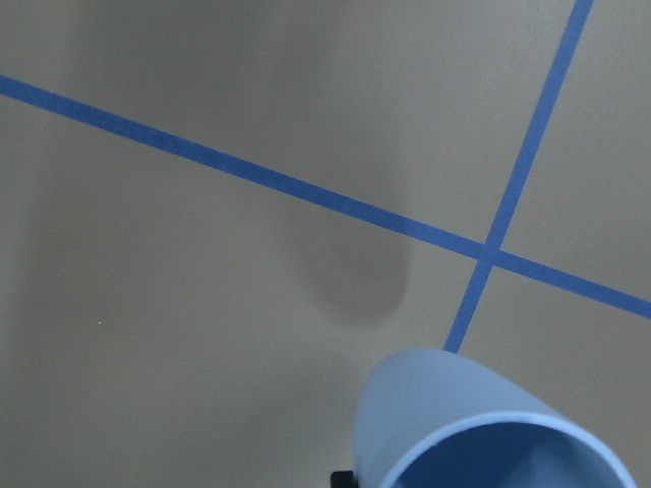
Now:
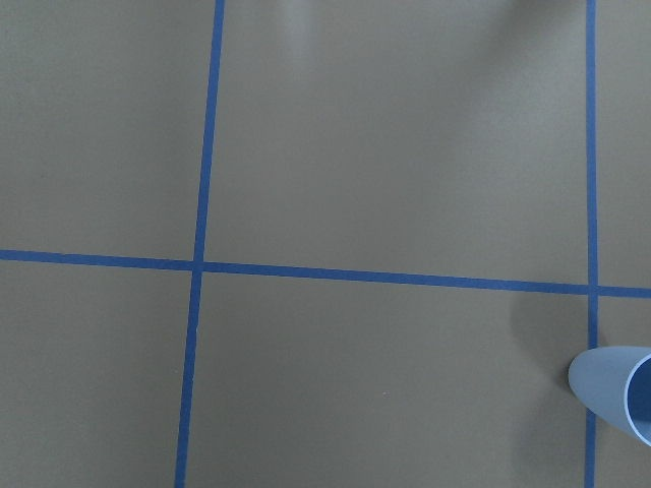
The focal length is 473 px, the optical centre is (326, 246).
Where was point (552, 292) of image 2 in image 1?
[422, 239]
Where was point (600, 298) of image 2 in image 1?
[495, 270]
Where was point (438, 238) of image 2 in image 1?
[257, 91]
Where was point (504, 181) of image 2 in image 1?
[405, 21]
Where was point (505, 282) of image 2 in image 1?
[349, 200]
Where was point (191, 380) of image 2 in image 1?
out of view
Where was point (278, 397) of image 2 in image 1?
out of view
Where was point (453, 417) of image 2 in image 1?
[201, 385]
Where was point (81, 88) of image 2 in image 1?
out of view
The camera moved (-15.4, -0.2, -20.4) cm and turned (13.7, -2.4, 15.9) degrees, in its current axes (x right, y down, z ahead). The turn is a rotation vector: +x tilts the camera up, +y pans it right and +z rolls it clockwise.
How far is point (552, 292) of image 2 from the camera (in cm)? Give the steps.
In image 1: (422, 239)
Lens distortion: small
Corrected for the turn = (422, 239) rotated by (-13.7, 2.4, -15.9) degrees = (455, 323)
Disparity in x = 455 - 552 = -97 px
Pixels from centre = 455 - 326 = 129 px
Depth = (focal length × move right - pixels from centre × move ahead) / disparity = (473 × (-15.4) - 129 × (-20.4)) / (-97) = (-7284.2 - (-2631.6)) / (-97) = -4652.6 / (-97) = 48.0 cm
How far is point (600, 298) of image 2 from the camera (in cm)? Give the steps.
In image 1: (495, 270)
Lens distortion: small
Corrected for the turn = (495, 270) rotated by (-13.7, 2.4, -15.9) degrees = (539, 333)
Disparity in x = 539 - 600 = -61 px
Pixels from centre = 539 - 326 = 213 px
Depth = (focal length × move right - pixels from centre × move ahead) / disparity = (473 × (-15.4) - 213 × (-20.4)) / (-61) = (-7284.2 - (-4345.2)) / (-61) = -2939 / (-61) = 48.2 cm
